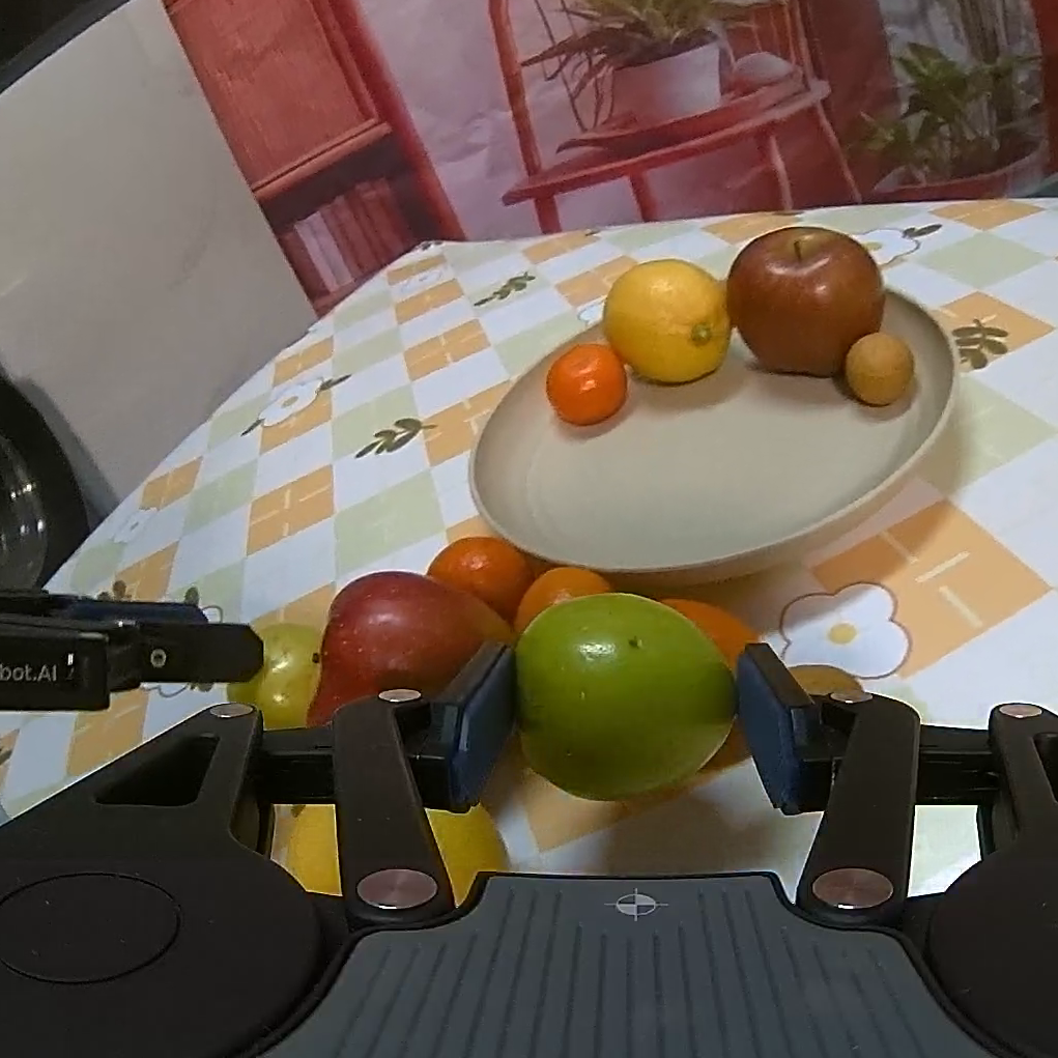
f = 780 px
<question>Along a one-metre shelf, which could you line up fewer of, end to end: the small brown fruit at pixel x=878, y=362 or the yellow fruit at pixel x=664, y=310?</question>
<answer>the yellow fruit</answer>
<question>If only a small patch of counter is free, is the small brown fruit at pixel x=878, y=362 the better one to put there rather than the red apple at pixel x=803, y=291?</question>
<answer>yes</answer>
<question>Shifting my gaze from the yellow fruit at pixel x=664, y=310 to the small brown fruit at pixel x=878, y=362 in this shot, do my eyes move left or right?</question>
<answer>right</answer>
